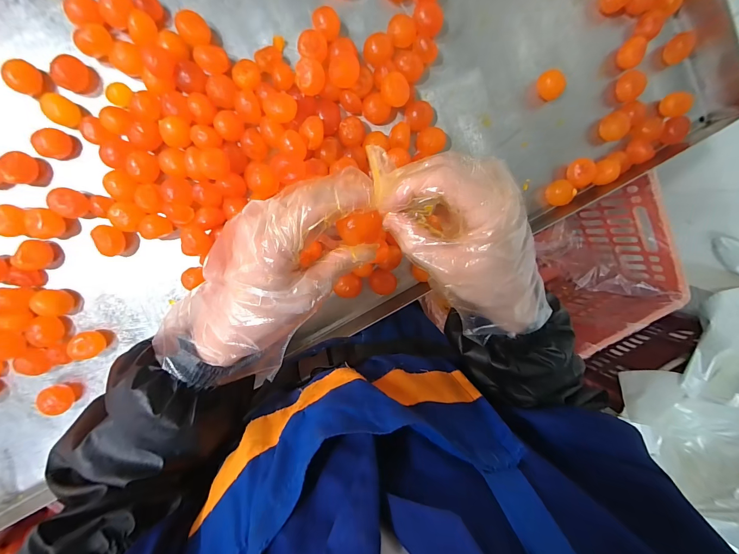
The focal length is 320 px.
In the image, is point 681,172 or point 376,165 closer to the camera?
point 376,165

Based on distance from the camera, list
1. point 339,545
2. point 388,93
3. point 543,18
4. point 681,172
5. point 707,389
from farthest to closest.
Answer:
point 681,172
point 707,389
point 543,18
point 388,93
point 339,545

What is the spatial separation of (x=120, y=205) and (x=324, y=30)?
0.285m

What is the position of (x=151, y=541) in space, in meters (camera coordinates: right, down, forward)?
(-0.129, 0.157, 0.190)

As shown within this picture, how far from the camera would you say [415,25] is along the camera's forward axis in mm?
352

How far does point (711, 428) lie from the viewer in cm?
58.6

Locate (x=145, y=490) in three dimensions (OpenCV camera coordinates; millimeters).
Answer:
(-154, 148, 221)

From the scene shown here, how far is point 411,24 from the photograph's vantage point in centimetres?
35.2

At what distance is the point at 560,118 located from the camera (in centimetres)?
39.9

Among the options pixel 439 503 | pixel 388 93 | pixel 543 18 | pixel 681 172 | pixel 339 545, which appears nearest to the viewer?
pixel 339 545

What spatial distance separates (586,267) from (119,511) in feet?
2.848

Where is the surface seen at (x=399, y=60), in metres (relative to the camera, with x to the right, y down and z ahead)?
(0.033, -0.237, 0.350)

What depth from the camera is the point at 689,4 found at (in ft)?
1.245

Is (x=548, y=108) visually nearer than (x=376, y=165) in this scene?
No

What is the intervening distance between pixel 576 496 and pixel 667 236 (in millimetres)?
577

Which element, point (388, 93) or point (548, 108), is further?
point (548, 108)

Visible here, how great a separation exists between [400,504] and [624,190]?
70.7 cm

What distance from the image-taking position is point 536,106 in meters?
0.396

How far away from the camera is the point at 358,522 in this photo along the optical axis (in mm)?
162

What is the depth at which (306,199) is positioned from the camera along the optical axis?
0.183 meters

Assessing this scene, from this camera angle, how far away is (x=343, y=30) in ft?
1.175

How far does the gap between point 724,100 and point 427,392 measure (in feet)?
1.730

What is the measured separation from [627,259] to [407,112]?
597 millimetres
